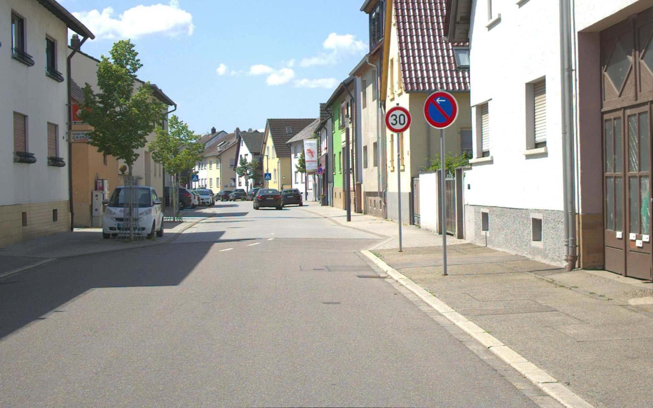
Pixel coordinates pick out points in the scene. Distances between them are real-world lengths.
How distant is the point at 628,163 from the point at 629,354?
25.5 feet

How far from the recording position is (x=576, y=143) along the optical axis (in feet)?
59.6

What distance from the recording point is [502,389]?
881 centimetres

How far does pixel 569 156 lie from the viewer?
19008 mm

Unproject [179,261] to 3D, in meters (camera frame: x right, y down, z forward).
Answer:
(-2.96, 1.26, 23.83)

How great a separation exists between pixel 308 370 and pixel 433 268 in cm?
1150

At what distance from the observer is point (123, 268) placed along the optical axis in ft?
73.0

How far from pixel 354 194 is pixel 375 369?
64.4 metres

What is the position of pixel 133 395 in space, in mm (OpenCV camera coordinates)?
(-1392, 1418, 8515)

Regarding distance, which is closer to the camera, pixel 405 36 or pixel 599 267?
pixel 599 267

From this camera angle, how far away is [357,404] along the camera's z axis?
8210 millimetres

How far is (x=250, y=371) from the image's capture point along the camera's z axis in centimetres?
956

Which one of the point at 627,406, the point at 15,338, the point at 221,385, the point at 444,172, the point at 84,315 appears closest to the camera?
the point at 627,406

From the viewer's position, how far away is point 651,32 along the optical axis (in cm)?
1573

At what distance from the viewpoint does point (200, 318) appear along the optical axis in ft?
44.3

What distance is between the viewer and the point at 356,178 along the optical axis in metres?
73.7

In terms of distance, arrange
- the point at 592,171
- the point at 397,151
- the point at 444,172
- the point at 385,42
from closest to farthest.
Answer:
the point at 592,171
the point at 444,172
the point at 397,151
the point at 385,42

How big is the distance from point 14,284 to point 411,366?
11.3 metres

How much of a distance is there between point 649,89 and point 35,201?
68.7ft

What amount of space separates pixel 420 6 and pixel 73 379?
3622 centimetres

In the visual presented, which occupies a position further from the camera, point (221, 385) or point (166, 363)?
point (166, 363)

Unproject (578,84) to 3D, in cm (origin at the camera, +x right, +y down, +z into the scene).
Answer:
(389, -175, 1785)

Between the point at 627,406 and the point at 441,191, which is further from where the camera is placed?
the point at 441,191
